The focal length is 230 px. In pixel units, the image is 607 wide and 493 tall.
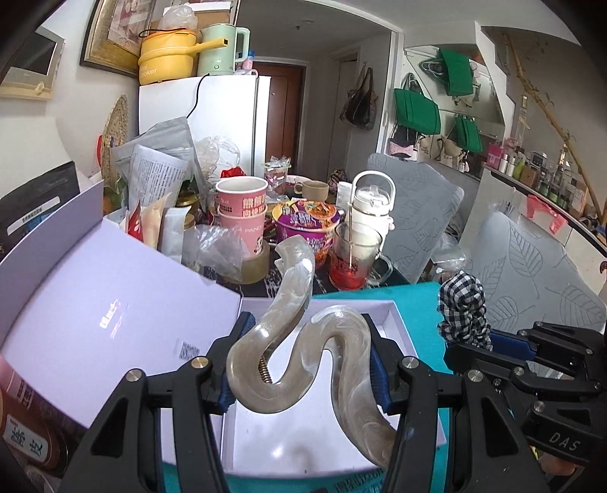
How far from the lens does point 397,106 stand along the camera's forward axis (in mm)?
1370

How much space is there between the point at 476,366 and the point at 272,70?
155.79 inches

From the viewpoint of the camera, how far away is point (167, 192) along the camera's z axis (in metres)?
0.357

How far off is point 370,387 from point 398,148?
187.2 centimetres

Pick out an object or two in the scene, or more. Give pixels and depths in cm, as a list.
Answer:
- white kettle (370, 212): 44.4 cm
- noodle bowl (307, 228): 40.2 cm
- open white box (402, 334): 27.9 cm
- box stand pink paper cups (241, 212): 34.6 cm
- box lid (106, 319): 15.2 cm

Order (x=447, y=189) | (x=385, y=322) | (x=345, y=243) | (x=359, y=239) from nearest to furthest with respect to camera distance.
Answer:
(x=385, y=322)
(x=345, y=243)
(x=359, y=239)
(x=447, y=189)

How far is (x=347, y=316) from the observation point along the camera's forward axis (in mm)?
94

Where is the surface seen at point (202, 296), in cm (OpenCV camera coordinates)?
(-11.7, 4.6, 25.2)

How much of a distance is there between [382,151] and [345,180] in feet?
2.204

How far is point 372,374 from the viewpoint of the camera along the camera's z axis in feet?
0.261

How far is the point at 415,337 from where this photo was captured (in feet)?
1.073

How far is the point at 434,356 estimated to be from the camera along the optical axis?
295 mm

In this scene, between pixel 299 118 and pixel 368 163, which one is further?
pixel 299 118

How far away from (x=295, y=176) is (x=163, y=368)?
32.81 inches

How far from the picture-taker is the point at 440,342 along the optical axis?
1.034 feet

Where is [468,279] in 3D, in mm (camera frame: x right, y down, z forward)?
(87, 12, 99)

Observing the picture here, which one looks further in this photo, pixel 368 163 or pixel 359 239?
pixel 368 163

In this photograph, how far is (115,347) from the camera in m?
0.141
